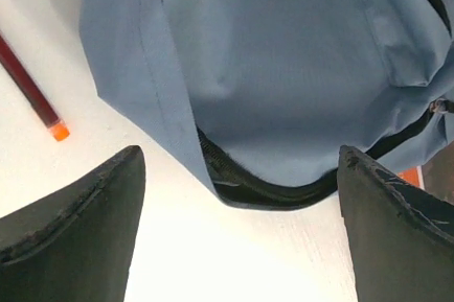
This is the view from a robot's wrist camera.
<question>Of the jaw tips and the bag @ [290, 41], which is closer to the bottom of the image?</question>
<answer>The jaw tips.</answer>
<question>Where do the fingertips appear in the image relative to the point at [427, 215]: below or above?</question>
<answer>Above.</answer>
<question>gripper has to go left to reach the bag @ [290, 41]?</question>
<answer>No</answer>
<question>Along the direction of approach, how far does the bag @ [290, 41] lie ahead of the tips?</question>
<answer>6.1 in.</answer>
